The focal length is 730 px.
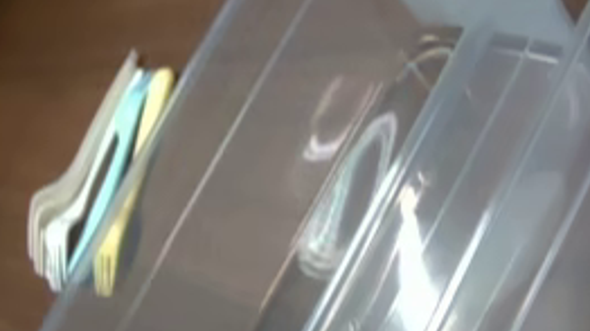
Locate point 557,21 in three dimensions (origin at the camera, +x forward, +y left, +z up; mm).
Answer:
(230, -83, 45)

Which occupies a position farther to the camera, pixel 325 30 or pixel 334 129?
pixel 334 129

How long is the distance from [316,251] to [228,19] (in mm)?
116

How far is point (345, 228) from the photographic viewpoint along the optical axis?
347mm

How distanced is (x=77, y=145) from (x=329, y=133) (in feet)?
0.837

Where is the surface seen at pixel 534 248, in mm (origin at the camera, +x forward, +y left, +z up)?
(260, -87, -30)

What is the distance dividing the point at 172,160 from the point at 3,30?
492 mm

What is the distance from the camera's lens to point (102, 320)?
0.317 meters

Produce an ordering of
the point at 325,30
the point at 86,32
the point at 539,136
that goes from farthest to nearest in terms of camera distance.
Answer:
the point at 86,32 → the point at 325,30 → the point at 539,136

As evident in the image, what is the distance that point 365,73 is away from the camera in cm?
36.0

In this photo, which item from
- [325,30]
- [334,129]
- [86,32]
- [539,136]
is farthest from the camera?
[86,32]

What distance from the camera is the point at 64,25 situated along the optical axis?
0.654m

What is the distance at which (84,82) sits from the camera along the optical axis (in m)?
0.583

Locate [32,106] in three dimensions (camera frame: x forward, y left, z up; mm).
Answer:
(627, 220, 48)

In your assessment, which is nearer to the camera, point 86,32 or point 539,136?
point 539,136

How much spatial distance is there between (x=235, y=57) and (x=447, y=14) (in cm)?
9.7

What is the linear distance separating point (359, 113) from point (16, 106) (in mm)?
390

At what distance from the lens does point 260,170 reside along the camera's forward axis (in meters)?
0.360

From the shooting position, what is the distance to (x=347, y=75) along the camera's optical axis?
357mm

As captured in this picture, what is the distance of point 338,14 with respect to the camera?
13.27 inches

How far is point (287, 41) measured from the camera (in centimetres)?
33.2

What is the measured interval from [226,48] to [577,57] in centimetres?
15.9

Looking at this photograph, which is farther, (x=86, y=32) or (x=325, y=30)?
(x=86, y=32)
